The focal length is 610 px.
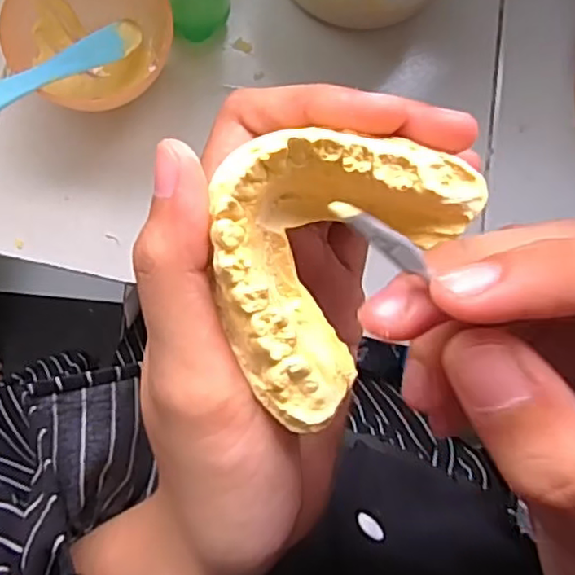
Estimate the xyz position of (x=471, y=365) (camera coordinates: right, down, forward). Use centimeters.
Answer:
(3.4, 1.2, 13.2)

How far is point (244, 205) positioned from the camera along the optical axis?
0.457 ft

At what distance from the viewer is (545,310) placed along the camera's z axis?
0.122m

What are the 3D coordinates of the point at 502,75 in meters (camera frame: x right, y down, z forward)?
(0.180, -0.183, 0.519)

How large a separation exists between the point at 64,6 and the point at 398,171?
1.294 ft

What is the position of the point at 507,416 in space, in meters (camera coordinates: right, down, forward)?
(0.040, 0.021, 0.132)

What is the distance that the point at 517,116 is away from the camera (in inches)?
20.25

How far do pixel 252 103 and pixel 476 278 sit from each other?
0.071 metres

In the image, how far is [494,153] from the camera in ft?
1.684

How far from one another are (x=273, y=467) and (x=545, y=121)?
45.3 centimetres

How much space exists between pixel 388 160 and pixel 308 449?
9.4 centimetres

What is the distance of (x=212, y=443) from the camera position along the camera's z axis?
150 mm

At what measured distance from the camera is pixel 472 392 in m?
0.134

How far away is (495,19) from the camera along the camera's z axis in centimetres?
52.0

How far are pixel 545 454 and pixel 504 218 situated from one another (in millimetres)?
422

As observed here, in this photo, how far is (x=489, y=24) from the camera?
0.520 metres

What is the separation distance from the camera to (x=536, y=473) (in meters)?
0.132
